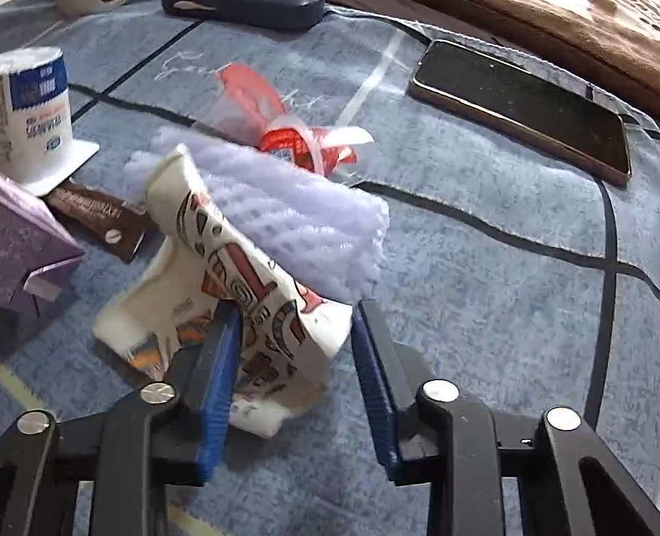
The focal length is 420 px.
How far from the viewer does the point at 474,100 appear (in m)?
0.233

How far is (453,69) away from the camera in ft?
0.813

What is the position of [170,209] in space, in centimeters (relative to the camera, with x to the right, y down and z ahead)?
(-4.8, -1.7, 12.0)

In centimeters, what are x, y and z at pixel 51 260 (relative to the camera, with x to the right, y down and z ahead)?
(-10.0, 0.0, 12.8)

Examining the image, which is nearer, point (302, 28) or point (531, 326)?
point (531, 326)

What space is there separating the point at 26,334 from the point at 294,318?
0.118 m

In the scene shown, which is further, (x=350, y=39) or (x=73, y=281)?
(x=350, y=39)

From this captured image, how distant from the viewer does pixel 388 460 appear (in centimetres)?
7.5

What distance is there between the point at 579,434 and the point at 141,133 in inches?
9.07

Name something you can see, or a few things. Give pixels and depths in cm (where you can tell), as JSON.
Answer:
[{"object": "phone", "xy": [519, 112], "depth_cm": 23.1}, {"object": "crumpled white carton", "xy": [234, 289], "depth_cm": 11.7}, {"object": "white foam net sleeve", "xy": [288, 220]}]

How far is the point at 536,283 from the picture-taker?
0.548 ft

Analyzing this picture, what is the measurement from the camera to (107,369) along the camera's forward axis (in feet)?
0.452

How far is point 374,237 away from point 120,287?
0.103 metres

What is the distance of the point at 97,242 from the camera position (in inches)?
6.57

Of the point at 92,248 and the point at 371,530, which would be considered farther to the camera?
the point at 92,248

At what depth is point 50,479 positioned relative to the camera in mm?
55

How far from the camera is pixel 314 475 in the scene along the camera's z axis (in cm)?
12.5

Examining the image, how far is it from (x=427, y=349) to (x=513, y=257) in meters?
0.061
